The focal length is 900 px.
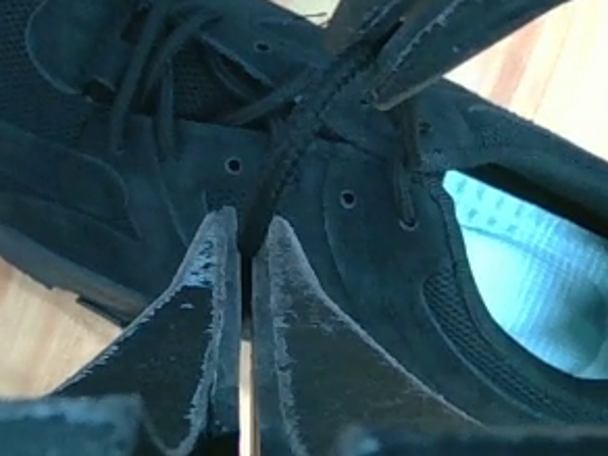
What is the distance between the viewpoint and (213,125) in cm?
22.5

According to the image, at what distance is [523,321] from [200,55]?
126mm

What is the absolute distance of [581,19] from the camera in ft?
1.140

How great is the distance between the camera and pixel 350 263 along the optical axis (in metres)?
0.225

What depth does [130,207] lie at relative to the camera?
236mm

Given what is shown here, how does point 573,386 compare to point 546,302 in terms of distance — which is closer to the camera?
point 573,386

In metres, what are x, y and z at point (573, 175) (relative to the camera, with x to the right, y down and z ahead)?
(0.071, -0.014, 0.242)

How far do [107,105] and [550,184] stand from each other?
0.391 feet

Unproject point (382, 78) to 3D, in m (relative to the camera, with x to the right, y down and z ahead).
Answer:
(0.010, -0.020, 0.118)

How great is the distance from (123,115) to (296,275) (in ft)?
0.398

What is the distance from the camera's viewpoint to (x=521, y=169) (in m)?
0.238

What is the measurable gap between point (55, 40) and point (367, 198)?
89mm

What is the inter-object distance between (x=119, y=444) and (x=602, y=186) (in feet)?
0.744

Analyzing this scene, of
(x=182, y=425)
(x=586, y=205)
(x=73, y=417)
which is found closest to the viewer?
(x=73, y=417)

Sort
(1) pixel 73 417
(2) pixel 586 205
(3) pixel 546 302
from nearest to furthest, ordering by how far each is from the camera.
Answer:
(1) pixel 73 417 → (2) pixel 586 205 → (3) pixel 546 302

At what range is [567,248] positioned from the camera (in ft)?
0.903

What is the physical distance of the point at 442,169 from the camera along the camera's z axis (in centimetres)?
21.3

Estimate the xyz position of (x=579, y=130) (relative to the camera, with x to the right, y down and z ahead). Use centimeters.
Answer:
(10.4, -3.8, 34.4)

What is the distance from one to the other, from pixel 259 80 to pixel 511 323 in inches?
4.35

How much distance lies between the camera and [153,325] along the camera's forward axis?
0.322ft

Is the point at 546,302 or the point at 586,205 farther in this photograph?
the point at 546,302

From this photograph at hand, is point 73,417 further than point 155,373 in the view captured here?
No

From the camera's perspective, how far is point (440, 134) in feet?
0.705
